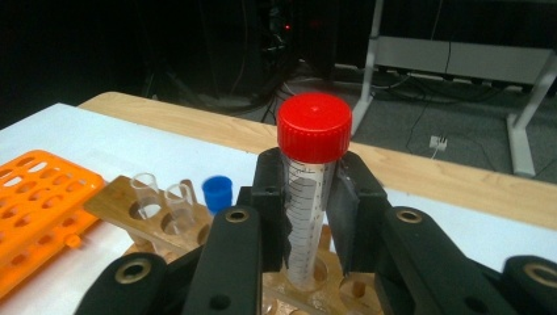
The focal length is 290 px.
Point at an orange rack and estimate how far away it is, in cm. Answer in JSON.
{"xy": [47, 185], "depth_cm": 27.6}
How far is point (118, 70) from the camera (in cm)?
138.8
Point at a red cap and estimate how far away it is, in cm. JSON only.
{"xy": [314, 124], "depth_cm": 7.6}
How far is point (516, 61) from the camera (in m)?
1.288
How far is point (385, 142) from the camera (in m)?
1.415
